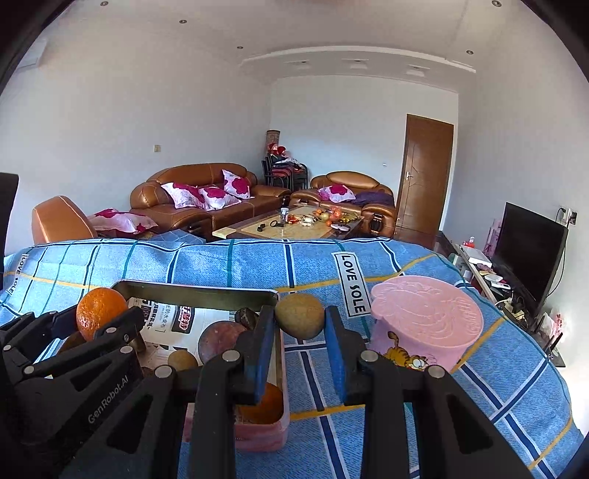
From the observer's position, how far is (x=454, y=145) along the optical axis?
3.021 metres

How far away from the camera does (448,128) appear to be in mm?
2951

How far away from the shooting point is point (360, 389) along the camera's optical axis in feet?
0.206

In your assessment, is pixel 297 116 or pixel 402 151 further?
pixel 297 116

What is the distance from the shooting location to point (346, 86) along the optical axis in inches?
131.28

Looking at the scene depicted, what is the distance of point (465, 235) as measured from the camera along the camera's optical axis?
8.496 feet

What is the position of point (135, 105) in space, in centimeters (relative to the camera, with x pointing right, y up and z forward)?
(-179.3, 164.6, 161.7)

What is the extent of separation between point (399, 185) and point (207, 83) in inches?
142.01

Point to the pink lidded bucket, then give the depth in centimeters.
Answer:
[427, 325], 14.2 centimeters

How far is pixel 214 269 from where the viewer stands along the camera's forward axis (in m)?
0.277

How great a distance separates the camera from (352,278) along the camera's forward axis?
0.956ft

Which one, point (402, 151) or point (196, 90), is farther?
point (402, 151)

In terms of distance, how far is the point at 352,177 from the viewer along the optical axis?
3556 millimetres

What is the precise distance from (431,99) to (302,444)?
4.720 m

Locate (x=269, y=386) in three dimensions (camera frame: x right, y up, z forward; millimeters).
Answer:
(-20, -96, 143)

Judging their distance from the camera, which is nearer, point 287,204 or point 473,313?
point 473,313

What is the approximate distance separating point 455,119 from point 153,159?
485.7 centimetres

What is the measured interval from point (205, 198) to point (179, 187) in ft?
1.090
